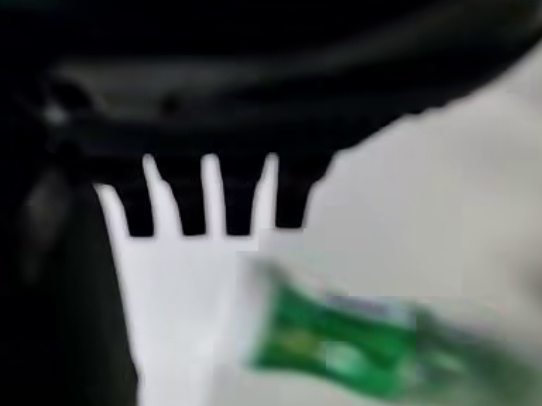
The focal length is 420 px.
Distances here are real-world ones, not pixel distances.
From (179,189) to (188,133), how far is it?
39 mm

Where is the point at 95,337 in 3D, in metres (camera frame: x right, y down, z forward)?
(-0.031, 0.024, 0.071)

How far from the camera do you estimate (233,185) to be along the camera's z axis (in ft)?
0.369

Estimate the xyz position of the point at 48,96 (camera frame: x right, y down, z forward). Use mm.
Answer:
(-29, -14, 54)

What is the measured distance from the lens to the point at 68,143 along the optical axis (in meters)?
0.062

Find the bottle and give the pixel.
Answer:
(349, 341)

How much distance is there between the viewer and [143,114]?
0.062m

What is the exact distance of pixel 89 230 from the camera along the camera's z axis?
68mm

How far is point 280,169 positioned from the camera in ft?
0.432

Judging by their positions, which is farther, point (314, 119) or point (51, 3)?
point (314, 119)

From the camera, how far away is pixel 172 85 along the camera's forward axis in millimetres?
58

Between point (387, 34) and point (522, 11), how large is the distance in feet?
0.052

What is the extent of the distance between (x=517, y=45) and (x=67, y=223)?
6.8 centimetres

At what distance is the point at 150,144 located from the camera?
71 millimetres

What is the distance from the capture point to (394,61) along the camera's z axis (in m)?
0.065
